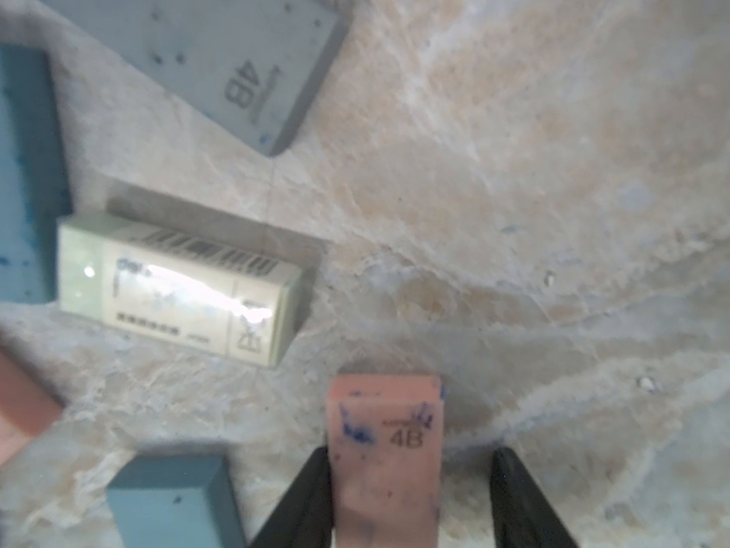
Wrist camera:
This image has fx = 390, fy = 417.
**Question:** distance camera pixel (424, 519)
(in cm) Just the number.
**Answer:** 9.1

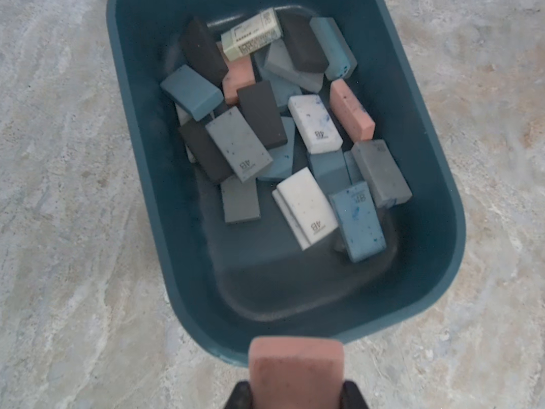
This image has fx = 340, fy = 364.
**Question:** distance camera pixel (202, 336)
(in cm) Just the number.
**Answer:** 17.1

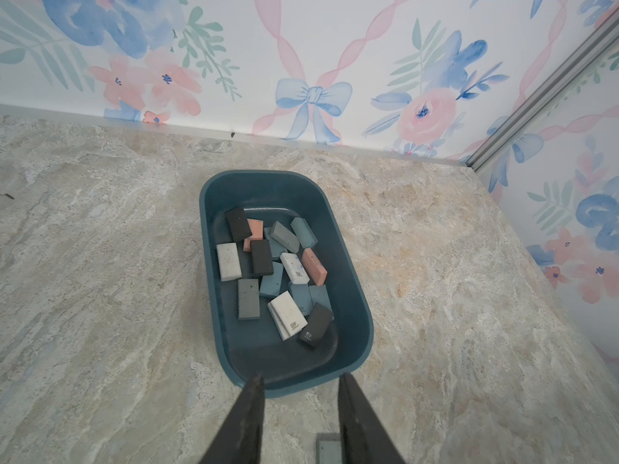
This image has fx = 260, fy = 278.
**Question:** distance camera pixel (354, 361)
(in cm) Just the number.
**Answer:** 25.8

